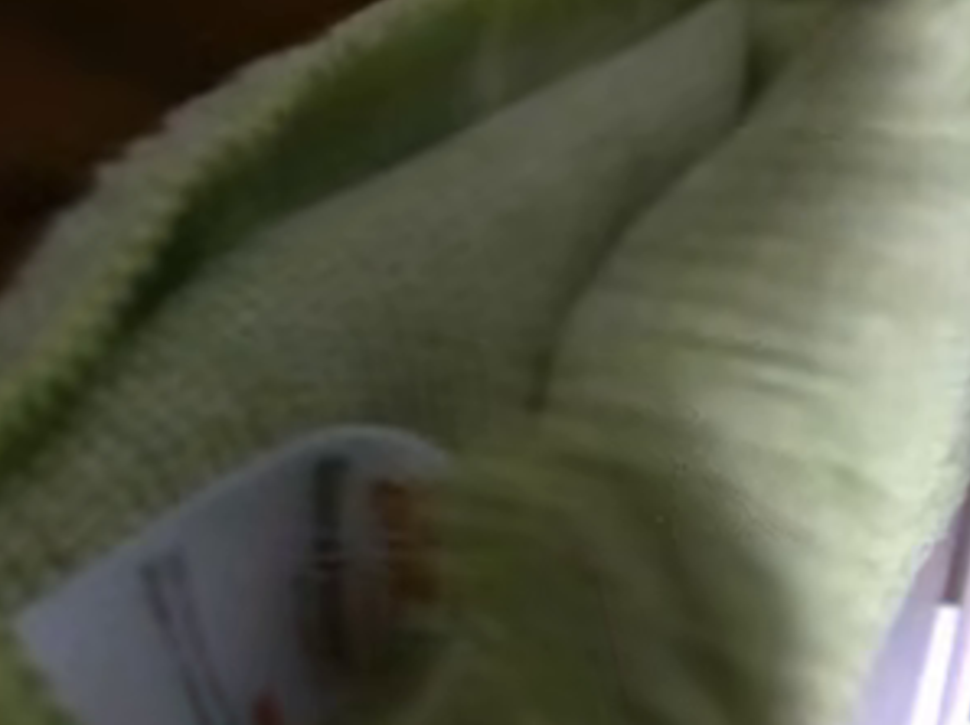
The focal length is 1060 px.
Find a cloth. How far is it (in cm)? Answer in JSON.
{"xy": [579, 226], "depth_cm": 9.3}
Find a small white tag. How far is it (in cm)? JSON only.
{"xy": [197, 641], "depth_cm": 7.3}
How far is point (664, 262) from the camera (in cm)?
9.1
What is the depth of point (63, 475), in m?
0.067
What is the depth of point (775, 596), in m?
0.079
